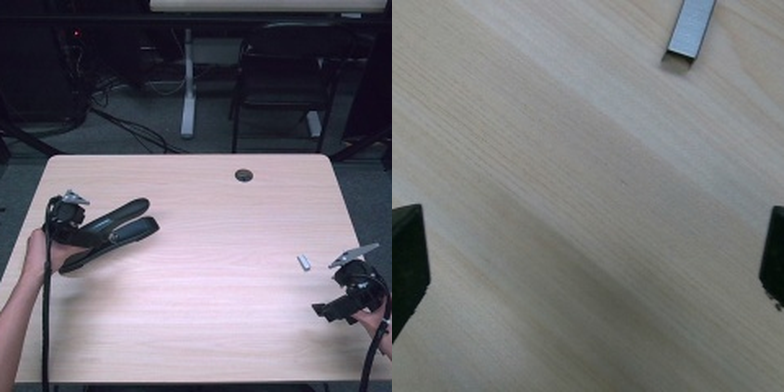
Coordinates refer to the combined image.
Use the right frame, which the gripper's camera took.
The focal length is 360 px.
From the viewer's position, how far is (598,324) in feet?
0.452

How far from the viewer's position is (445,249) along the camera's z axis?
0.455 ft

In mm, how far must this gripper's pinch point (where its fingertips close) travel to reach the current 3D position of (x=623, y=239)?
35

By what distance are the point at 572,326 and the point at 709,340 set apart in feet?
0.173

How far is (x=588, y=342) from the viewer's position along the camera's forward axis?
13.7 cm

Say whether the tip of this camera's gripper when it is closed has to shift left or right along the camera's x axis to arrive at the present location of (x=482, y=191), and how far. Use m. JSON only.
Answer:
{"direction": "left", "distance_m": 0.044}

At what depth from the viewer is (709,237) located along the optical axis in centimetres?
14.5

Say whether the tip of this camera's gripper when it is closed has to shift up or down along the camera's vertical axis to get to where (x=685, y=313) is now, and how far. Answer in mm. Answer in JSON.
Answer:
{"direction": "down", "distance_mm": 39}

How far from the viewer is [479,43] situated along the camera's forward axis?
15.2 cm

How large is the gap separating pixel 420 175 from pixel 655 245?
0.329ft

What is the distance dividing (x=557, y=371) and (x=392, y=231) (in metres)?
0.092

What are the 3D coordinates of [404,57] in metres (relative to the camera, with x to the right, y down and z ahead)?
(-0.081, -0.061, 0.150)

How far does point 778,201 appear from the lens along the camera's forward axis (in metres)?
0.149

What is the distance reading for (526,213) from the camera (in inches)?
5.61

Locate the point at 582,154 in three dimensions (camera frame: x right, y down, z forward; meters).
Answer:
(-0.003, -0.017, 0.147)

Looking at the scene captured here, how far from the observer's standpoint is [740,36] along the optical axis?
0.519 ft

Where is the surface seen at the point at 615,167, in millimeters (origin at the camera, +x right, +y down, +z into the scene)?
(11, -12, 147)

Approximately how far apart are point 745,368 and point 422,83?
0.571ft

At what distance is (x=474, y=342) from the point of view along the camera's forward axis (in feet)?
0.441

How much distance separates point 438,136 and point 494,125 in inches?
0.94

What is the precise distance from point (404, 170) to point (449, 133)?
0.081ft

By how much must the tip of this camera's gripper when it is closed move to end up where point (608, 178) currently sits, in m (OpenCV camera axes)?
(0.007, -0.013, 0.034)
